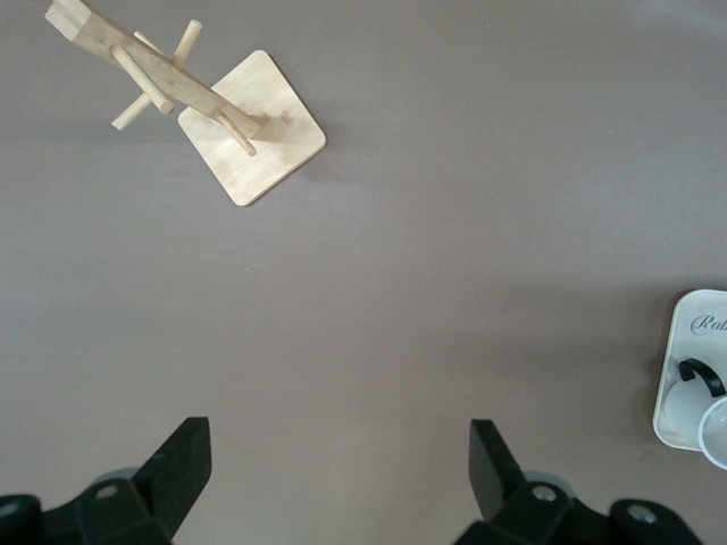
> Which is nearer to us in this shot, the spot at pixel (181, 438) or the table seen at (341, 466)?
spot at pixel (181, 438)
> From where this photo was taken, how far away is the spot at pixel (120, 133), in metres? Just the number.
0.655
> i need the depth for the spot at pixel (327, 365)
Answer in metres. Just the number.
0.653
